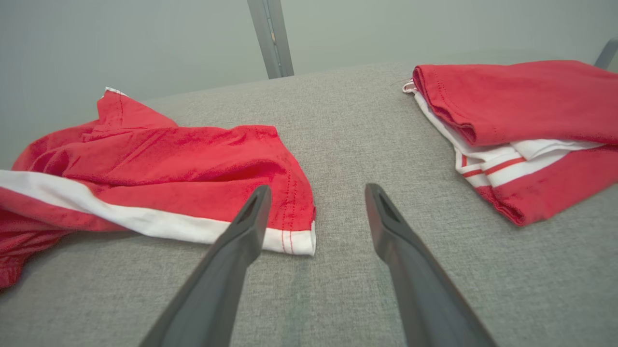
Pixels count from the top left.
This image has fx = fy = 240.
Give the depth of point [523, 198] relative to the camera. Give it in m. Reply in plain English. In camera coordinates, point [523, 198] has a depth of 0.141 meters.
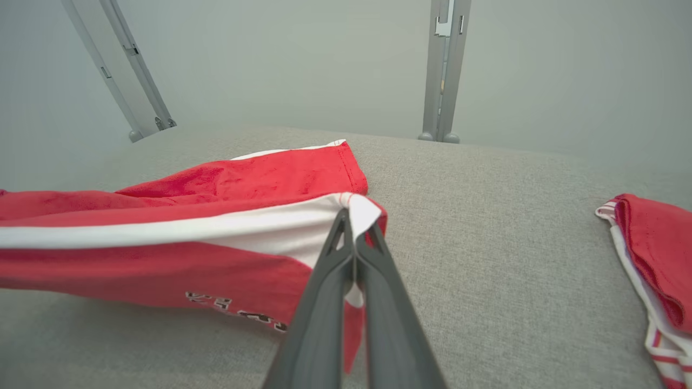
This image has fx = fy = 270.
Give the depth of point [190, 161] relative to the camera. Give it in m. Reply in plain English. In camera coordinates, point [190, 161] has a depth of 0.425 meters.
